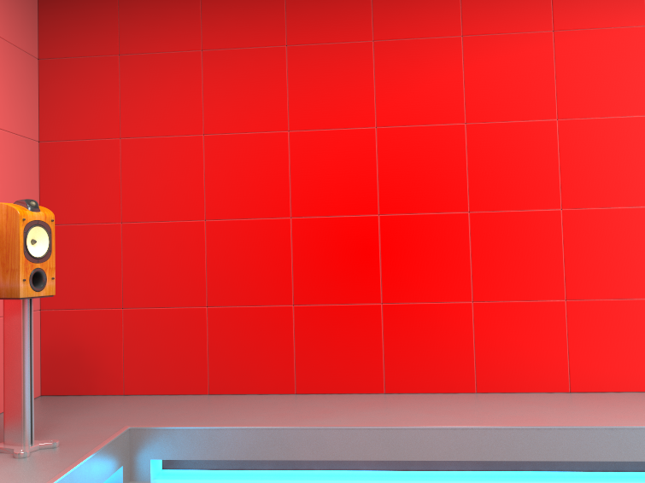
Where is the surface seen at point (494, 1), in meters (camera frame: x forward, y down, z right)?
(4.27, -1.36, 0.97)

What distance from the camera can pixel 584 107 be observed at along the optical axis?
4.24m

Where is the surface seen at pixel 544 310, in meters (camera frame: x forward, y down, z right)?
(4.24, 0.37, 1.22)

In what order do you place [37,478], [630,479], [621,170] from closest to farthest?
[37,478] < [630,479] < [621,170]

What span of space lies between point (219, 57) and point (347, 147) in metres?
0.92

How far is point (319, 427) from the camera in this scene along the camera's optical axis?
3503mm

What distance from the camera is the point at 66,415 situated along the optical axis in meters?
3.86

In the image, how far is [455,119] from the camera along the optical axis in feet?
14.0

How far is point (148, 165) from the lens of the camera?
4381 mm

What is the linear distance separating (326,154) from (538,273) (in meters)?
1.34

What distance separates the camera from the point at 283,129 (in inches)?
171

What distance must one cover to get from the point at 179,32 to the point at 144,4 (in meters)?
0.28

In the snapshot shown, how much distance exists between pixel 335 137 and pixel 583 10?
1.55m

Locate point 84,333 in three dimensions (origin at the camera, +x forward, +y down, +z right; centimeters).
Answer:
(439, 54, -139)

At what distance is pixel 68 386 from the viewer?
4.39m

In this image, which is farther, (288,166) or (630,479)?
(288,166)

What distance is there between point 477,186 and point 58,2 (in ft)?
8.85

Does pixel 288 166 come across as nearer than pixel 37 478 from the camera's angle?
No

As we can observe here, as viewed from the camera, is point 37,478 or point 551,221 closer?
point 37,478

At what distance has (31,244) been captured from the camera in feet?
10.3

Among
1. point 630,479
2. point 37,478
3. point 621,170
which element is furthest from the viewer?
point 621,170

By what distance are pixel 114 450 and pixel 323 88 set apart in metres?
2.25

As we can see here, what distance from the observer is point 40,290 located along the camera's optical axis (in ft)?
10.3
